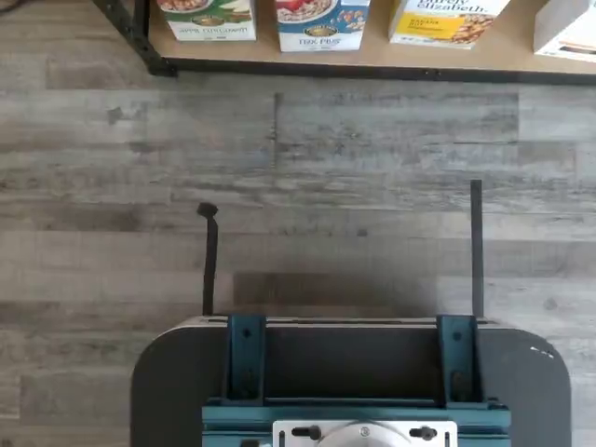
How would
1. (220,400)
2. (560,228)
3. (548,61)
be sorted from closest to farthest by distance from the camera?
(220,400)
(548,61)
(560,228)

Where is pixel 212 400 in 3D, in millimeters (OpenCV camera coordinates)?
(-99, 177, 597)

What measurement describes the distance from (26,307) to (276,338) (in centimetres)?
55.9

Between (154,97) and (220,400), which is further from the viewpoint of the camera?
(154,97)

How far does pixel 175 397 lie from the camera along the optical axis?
0.65m

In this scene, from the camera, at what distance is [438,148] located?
3.197 feet

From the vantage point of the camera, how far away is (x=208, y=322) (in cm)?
66.9

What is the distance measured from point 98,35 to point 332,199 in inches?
19.73

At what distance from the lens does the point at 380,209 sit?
3.192 feet

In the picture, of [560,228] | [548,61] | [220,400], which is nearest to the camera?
[220,400]

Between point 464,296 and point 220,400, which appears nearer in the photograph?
point 220,400

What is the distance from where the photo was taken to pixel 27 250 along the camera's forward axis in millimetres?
983

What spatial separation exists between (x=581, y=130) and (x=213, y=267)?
68.0cm

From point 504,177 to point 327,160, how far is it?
1.006 ft

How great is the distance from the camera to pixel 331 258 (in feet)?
3.19

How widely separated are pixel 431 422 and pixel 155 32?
28.04 inches

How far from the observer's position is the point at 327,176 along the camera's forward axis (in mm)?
975

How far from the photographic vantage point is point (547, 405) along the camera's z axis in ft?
2.14

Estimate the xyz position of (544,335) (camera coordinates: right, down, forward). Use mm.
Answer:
(410, 175, 971)

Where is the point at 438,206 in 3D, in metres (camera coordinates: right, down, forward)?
(0.229, -0.047, 0.972)

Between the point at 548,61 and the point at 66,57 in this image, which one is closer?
the point at 548,61

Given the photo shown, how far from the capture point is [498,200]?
973mm

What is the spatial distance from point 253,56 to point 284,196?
235 millimetres
